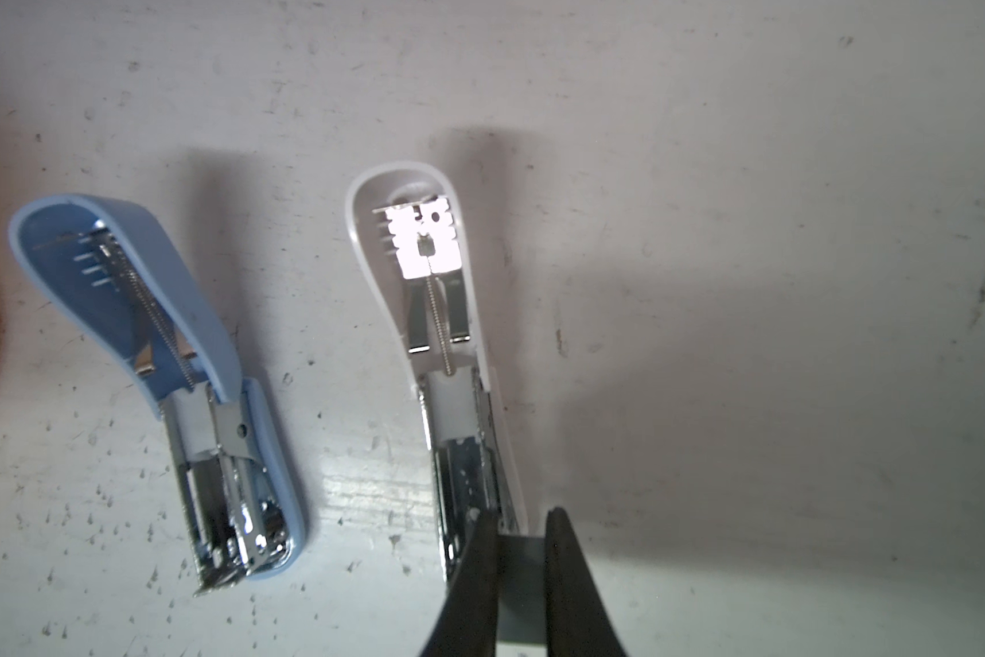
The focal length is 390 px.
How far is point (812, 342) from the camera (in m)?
0.119
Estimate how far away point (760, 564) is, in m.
0.119
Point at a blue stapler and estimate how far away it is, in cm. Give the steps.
Location: (94, 249)
Endpoints: (68, 194), (276, 573)
Size in pixels = √((276 − 68)² + (573 − 194)²) = 432 px
Real size ≈ 11.0 cm
Distance from the camera = focal length × real size ÷ size in pixels = 390 × 11.0 ÷ 432 = 9.9 cm
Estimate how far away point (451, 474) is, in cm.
11.0
